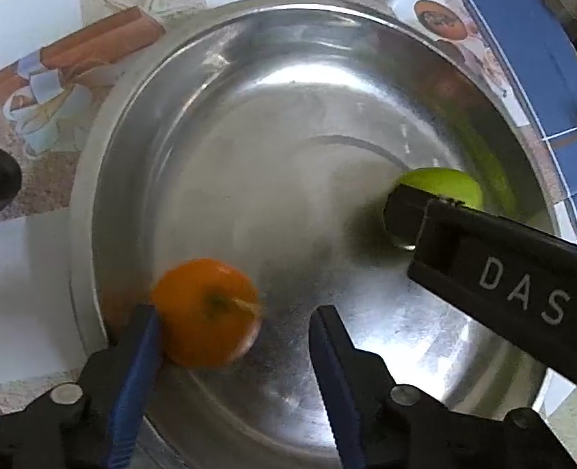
distance from camera to the spot at pixel [461, 269]? Roughly is fine.
Answer:
82 mm
Can you tell how far the spot at pixel [534, 204] is from the camera? Roughly is fine.
Answer:
210 mm
Looking at this photo, is the spot at pixel [94, 148] farther from the camera than the spot at pixel [351, 206]? (yes/no)
Answer:
no
If I'm looking through this camera, how far away is the spot at pixel [183, 255]? Roughly is fine.
Answer:
158 mm
Find the depth of the spot at pixel [36, 58]. Roughly is fine.
Answer:
155 mm
